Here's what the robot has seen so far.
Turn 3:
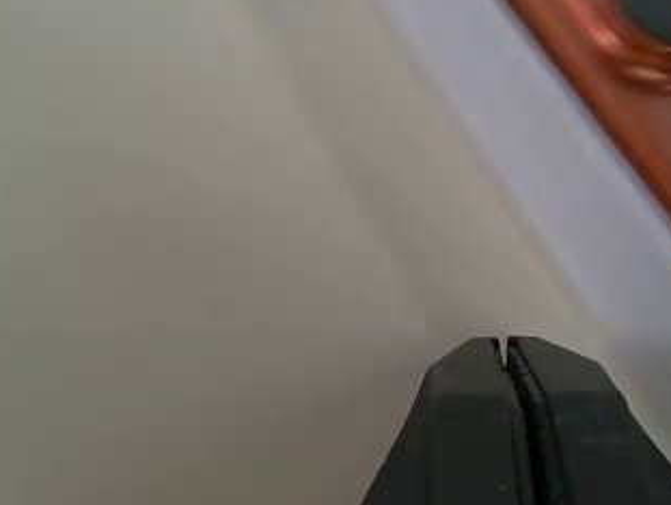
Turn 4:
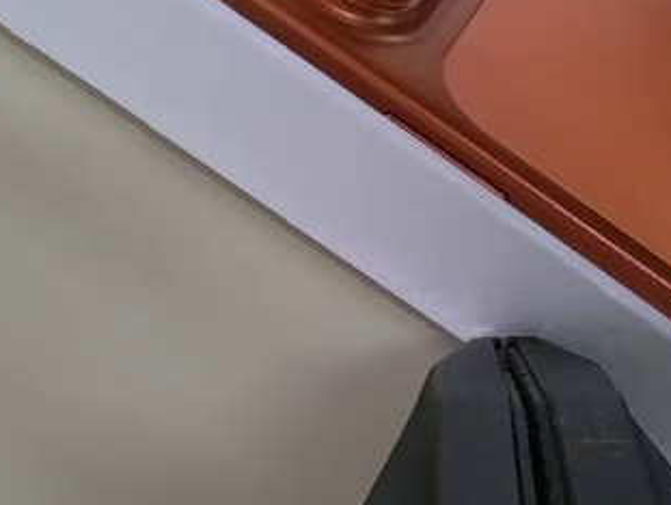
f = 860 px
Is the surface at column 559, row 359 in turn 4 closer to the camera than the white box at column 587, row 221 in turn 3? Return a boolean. True
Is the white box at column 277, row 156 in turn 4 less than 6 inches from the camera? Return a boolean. True
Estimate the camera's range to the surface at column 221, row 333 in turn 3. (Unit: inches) 4.0 inches
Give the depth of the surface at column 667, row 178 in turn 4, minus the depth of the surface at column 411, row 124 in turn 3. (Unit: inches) -1.0 inches
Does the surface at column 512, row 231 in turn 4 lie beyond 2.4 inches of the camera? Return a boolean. True
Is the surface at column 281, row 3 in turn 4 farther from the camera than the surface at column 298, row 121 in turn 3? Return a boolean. False
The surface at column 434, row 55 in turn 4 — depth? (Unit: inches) 3.9 inches
